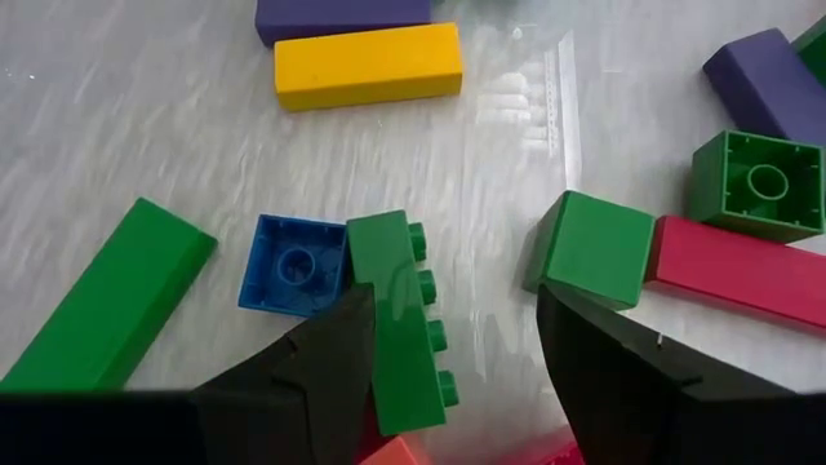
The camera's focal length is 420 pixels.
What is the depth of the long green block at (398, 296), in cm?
12.3
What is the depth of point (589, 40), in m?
0.186
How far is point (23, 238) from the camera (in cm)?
16.8
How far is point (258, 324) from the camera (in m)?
0.156
